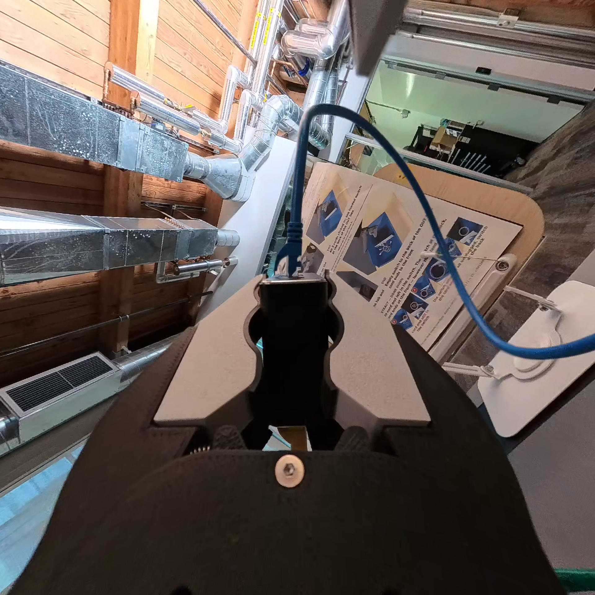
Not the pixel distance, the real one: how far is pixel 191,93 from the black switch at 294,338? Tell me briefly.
About 332 centimeters.
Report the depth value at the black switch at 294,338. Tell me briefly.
Roughly 10 centimeters.
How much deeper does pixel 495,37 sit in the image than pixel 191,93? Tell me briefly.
62 centimeters farther.
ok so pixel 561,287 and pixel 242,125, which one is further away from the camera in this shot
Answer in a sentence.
Pixel 242,125 sits farther back.
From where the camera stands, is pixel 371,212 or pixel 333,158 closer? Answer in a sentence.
It looks like pixel 371,212 is nearer.
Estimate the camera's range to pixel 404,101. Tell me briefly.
Somewhere near 396 centimeters.
